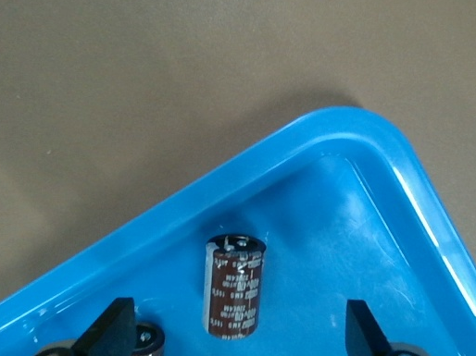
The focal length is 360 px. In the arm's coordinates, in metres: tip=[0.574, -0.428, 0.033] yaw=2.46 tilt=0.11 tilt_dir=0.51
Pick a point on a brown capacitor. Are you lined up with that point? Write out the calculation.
Brown capacitor: pixel (233, 283)
Spot straight below the gripper: (242, 308)
Gap right in the image ≈ -0.004 m
Gap up in the image ≈ 0.014 m
Image right, in the arm's axes = (cos(yaw), sin(yaw)) = (cos(2.46), sin(2.46)) = (-0.777, 0.630)
Image up, in the arm's axes = (-sin(yaw), cos(yaw)) = (-0.630, -0.777)
Move = gap right × image right + gap up × image up = -0.004 × (-0.777, 0.630) + 0.014 × (-0.630, -0.777) = (-0.006, -0.013) m
New position = tip + move = (0.574, -0.428) + (-0.006, -0.013) = (0.568, -0.441) m
Length of the move = √((-0.006)² + (-0.013)²) = 0.014 m
Lined up (within 0.02 m)? 0.014 < 0.02, so yes
